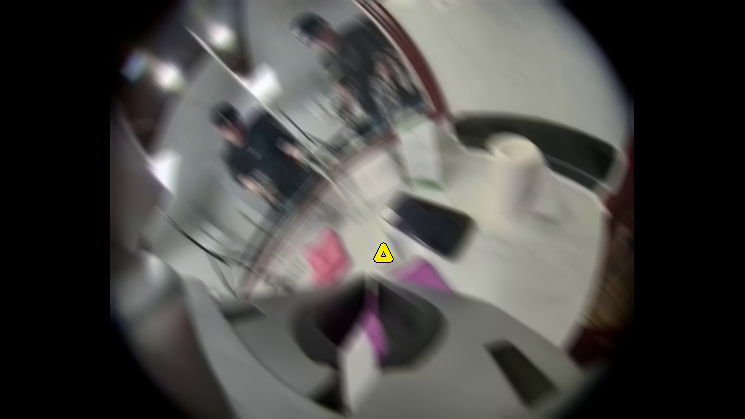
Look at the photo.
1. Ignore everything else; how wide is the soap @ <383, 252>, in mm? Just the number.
45
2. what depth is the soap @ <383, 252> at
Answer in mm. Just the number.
215
